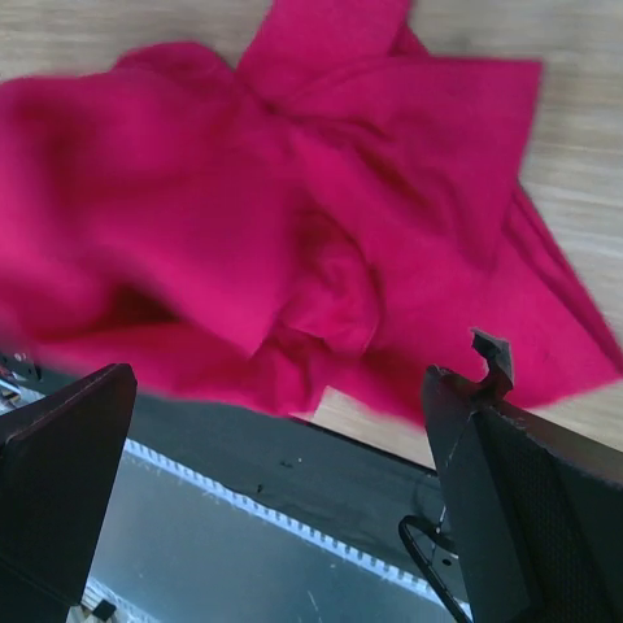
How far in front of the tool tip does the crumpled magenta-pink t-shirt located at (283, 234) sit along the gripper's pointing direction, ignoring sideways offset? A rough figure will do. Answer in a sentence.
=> Measured along the approach axis, the fingertips are short of the crumpled magenta-pink t-shirt located at (283, 234) by 11 cm.
